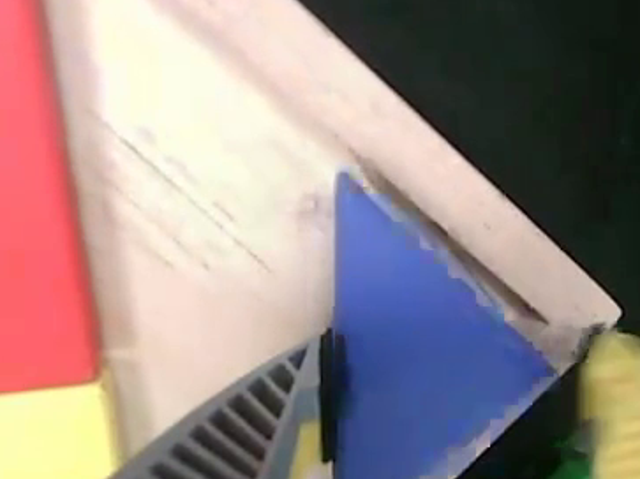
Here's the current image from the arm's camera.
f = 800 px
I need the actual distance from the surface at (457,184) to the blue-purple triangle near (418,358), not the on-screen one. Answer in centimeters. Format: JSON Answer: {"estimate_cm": 2.7}
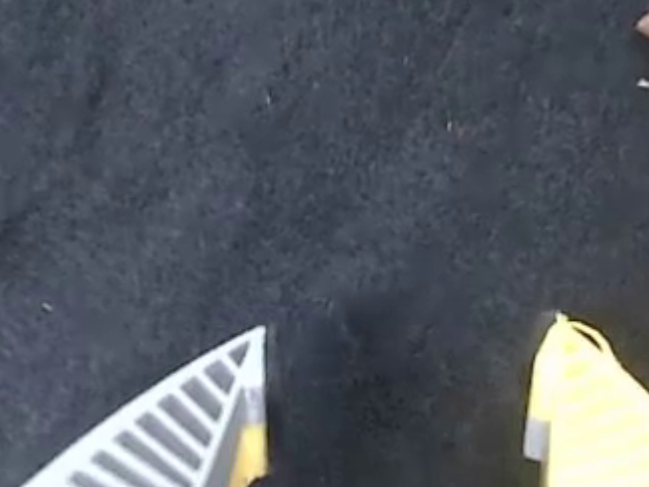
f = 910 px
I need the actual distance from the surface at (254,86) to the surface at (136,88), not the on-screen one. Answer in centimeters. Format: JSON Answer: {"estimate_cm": 1.8}
